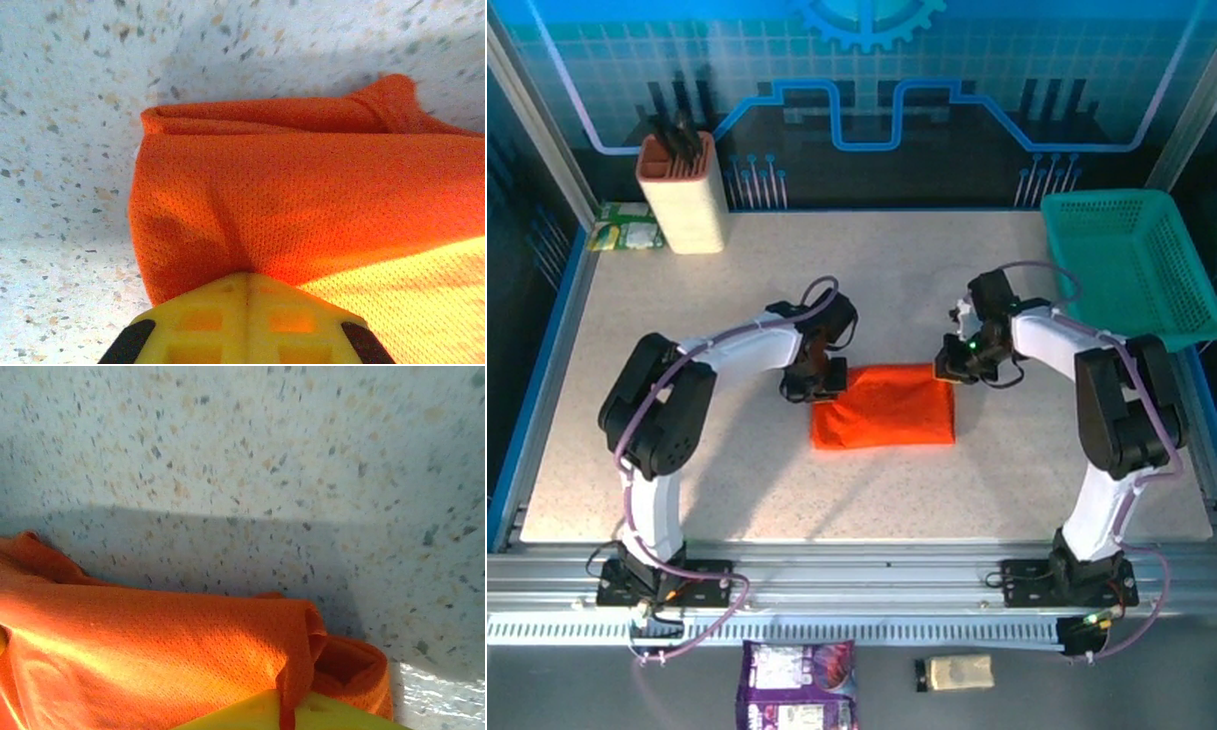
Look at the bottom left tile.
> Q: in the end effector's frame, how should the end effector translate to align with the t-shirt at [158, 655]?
Left by 4cm, then up by 0cm
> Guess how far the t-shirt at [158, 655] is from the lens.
Approx. 11cm
